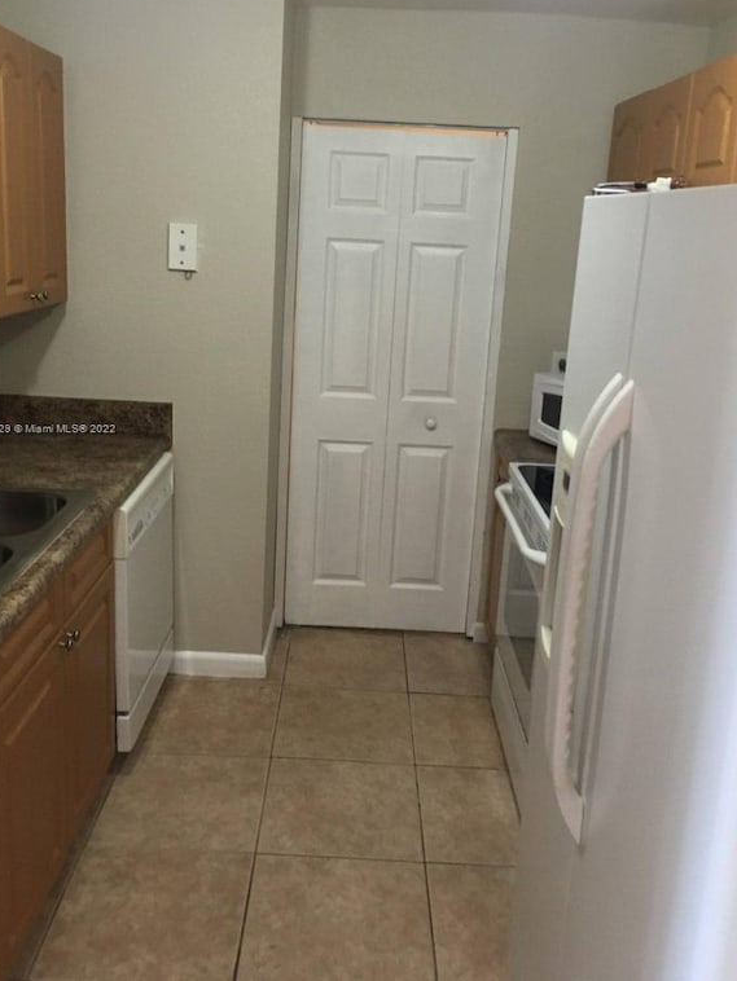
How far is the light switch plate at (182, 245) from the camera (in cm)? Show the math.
Endpoints: (182, 223), (182, 272)
Actual span ~ 16.0 cm
Apparent span = 272 - 223 = 49 px
Focal length ~ 880 px
Depth = focal length * actual span / apparent span = 880 * 16.0 / 49 = 287.3 cm
